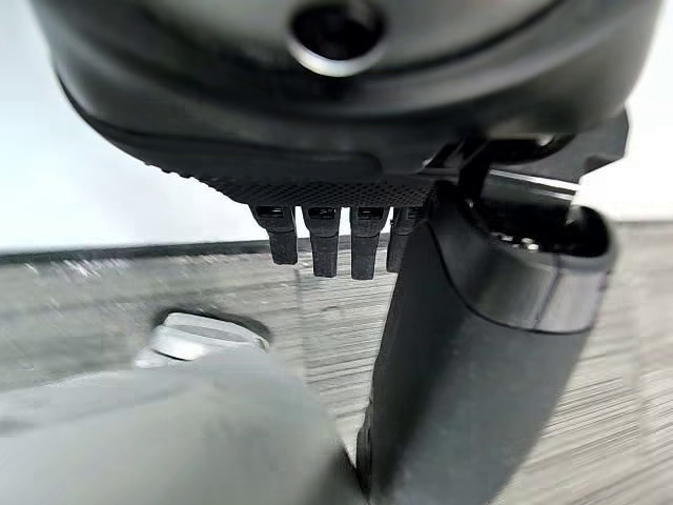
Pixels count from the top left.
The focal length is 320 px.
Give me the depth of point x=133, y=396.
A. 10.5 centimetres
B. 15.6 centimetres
A
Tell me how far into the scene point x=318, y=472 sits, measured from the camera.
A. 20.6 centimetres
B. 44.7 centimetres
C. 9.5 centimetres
C
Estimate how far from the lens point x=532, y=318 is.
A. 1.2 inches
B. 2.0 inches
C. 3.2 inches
B
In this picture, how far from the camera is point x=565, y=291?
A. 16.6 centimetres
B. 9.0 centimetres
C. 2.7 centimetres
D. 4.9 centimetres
D
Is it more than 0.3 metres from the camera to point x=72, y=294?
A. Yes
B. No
A
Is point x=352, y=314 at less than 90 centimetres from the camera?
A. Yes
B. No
A
